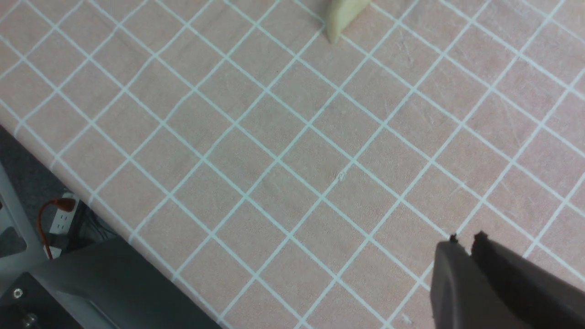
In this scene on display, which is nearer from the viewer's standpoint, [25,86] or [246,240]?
[246,240]

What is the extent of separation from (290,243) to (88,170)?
184 mm

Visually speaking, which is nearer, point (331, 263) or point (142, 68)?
point (331, 263)

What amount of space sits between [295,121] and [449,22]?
0.160 meters

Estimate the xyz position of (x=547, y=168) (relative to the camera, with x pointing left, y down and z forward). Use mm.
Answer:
(-194, -3, 329)

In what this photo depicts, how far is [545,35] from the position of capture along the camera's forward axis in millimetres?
353

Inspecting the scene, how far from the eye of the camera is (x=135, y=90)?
370 millimetres

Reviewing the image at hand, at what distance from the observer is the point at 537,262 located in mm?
313

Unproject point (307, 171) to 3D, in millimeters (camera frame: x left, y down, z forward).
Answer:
(-5, -1, 343)

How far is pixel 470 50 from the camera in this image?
1.165 ft

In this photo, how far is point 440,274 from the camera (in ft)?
0.316

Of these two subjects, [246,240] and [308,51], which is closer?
[246,240]

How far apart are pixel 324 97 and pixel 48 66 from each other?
25.5 cm

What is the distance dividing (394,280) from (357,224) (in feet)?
0.167

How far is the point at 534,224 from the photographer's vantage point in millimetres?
320

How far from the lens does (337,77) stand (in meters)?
0.359

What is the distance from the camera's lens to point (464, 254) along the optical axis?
0.325 feet
